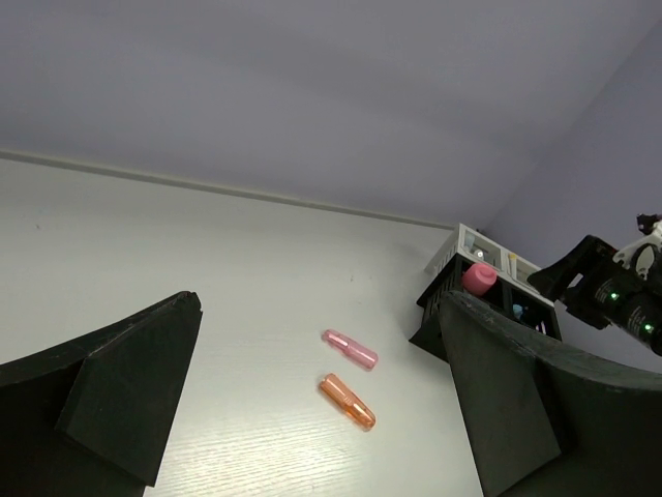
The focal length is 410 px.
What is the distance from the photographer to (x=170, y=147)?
68.5 cm

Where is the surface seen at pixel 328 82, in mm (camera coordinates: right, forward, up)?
(-9, 688, 293)

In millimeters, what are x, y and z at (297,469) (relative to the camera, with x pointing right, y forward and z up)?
(-39, 433, -232)

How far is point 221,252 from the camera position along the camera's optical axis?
62.2 cm

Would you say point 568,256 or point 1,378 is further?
point 568,256

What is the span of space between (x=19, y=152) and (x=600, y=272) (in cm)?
82.9

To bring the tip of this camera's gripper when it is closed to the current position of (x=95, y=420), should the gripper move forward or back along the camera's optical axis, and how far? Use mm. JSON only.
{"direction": "back", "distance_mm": 63}

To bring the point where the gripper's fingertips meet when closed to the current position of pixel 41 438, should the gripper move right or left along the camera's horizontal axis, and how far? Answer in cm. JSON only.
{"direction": "left", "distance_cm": 4.6}

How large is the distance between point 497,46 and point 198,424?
0.776m

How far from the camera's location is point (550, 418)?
7.4 cm

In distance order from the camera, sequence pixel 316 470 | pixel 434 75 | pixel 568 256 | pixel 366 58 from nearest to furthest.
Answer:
pixel 316 470, pixel 568 256, pixel 366 58, pixel 434 75

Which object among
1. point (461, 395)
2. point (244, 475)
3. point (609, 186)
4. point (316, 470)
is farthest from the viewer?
point (609, 186)

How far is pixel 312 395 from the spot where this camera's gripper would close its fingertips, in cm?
39.3

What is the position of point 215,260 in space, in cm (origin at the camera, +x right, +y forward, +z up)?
(-17.6, 60.4, -0.9)

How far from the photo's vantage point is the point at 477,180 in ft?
3.158

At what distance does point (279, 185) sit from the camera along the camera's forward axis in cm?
80.8

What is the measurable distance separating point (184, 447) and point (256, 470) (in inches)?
3.00

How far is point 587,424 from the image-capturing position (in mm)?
64

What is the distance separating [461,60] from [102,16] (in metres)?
0.578

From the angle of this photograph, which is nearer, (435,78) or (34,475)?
(34,475)

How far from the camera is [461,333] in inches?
5.00

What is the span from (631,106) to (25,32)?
3.443 feet

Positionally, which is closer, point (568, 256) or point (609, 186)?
point (568, 256)

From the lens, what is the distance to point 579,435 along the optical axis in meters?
0.066

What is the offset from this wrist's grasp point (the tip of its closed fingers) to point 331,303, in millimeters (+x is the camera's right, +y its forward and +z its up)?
(2, 494, -62)

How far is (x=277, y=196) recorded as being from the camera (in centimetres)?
80.8

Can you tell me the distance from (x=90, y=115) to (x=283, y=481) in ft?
1.921
